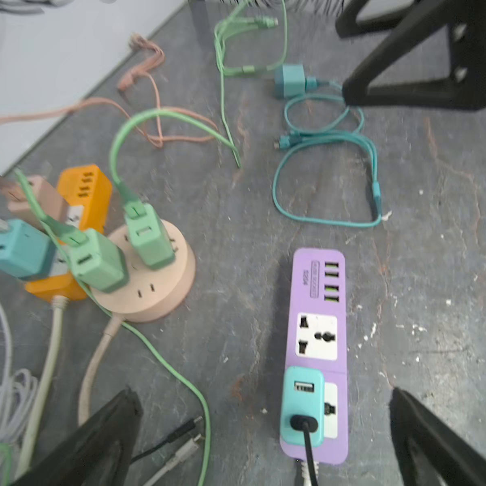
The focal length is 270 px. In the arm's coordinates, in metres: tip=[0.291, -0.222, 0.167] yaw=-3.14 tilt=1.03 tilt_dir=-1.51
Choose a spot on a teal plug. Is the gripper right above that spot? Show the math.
Teal plug: at (301, 406)
Spot straight below the gripper: (280, 418)
Gap right in the picture: about 0.016 m
Gap up in the picture: about 0.004 m
Picture right, in the arm's axes = (cos(yaw), sin(yaw)) = (cos(-3.14), sin(-3.14)) = (-1.000, -0.002)
Picture up, in the arm's axes = (-sin(yaw), cos(yaw)) = (0.002, -1.000)
Move = gap right * picture right + gap up * picture up = 0.016 * (-1.000, -0.002) + 0.004 * (0.002, -1.000) = (-0.016, -0.004) m
New position = tip + move = (0.291, -0.222) + (-0.016, -0.004) = (0.275, -0.226) m
Distance to move = sqrt((-0.016)^2 + (-0.004)^2) = 0.016 m
Lined up (within 0.02 m)? 0.016 < 0.02, so yes
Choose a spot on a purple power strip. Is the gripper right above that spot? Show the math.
Purple power strip: at (318, 336)
Spot straight below the gripper: (280, 418)
Gap right in the picture: about 0.035 m
Gap up in the picture: about 0.054 m
Picture right, in the arm's axes = (cos(yaw), sin(yaw)) = (cos(-3.14), sin(-3.14)) = (-1.000, -0.002)
Picture up, in the arm's axes = (-sin(yaw), cos(yaw)) = (0.002, -1.000)
Move = gap right * picture right + gap up * picture up = 0.035 * (-1.000, -0.002) + 0.054 * (0.002, -1.000) = (-0.035, -0.054) m
New position = tip + move = (0.291, -0.222) + (-0.035, -0.054) = (0.256, -0.276) m
Distance to move = sqrt((-0.035)^2 + (-0.054)^2) = 0.064 m
Lined up (within 0.02 m)? 0.064 >= 0.02, so no
